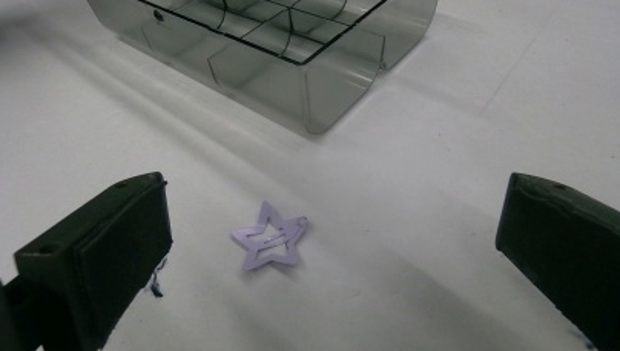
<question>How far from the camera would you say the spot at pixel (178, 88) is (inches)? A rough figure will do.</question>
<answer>7 in</answer>
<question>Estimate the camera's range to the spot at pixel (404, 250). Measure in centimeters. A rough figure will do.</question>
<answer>12 cm</answer>
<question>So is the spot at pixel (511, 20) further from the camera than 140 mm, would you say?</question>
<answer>yes</answer>
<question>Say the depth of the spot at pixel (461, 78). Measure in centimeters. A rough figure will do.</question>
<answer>18 cm</answer>
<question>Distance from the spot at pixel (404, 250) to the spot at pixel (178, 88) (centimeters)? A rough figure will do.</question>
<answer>15 cm</answer>
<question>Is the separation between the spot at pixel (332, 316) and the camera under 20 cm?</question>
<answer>yes</answer>
